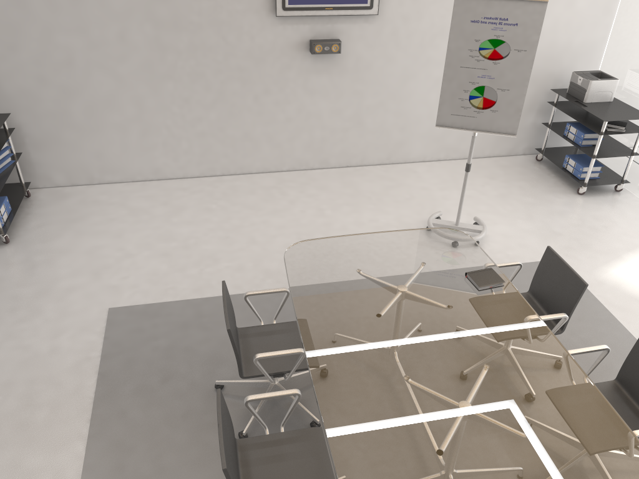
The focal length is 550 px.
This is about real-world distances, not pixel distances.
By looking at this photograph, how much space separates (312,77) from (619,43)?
11.0 feet

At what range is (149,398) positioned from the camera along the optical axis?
11.5ft

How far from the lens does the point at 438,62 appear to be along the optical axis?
590 cm

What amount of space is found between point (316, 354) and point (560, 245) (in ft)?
10.5

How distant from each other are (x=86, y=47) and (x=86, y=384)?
3183 millimetres

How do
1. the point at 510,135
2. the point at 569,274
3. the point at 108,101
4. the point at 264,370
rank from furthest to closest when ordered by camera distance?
the point at 108,101 > the point at 510,135 > the point at 569,274 > the point at 264,370

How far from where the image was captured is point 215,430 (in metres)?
3.30

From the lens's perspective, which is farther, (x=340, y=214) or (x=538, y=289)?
(x=340, y=214)

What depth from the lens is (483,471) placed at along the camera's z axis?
232 centimetres

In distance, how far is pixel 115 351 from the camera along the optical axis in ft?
12.5

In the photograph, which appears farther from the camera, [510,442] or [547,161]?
[547,161]

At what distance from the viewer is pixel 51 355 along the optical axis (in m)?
3.78

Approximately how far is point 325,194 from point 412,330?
9.73 ft

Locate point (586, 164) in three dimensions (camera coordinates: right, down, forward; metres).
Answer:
(2.86, -0.80, 5.92)

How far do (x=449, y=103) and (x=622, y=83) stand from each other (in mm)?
2698

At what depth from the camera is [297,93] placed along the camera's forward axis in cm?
576

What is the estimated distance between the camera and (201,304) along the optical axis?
4258mm

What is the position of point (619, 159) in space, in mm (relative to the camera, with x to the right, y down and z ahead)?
(3332, -882, 6137)

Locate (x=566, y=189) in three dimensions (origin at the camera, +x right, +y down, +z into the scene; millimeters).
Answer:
(2694, -548, 6041)

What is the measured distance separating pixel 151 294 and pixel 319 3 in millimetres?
3126

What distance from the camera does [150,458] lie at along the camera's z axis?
3133mm

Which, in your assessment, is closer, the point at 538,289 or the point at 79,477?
the point at 79,477

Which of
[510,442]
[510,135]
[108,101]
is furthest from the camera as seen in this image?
[108,101]
